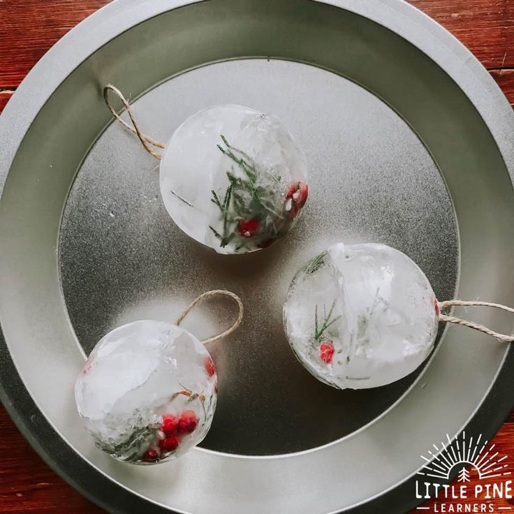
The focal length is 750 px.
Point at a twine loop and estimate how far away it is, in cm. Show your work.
Pixel: (135, 123)
Edges: (105, 86), (160, 158)
Span in the image = √((160 − 105)² + (158 − 86)²) = 91 px
Real span ≈ 4.3 cm
Depth = focal length × real span ÷ span in the image = 750 × 4.3 ÷ 91 = 35.4 cm
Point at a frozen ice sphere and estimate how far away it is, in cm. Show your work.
Pixel: (360, 316)
Edges: (283, 317), (437, 314)
Span in the image = √((437 − 283)² + (317 − 314)²) = 154 px
Real span ≈ 6.5 cm
Depth = focal length × real span ÷ span in the image = 750 × 6.5 ÷ 154 = 31.7 cm
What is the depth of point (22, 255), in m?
0.36
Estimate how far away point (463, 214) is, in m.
0.37
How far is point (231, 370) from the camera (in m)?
0.36
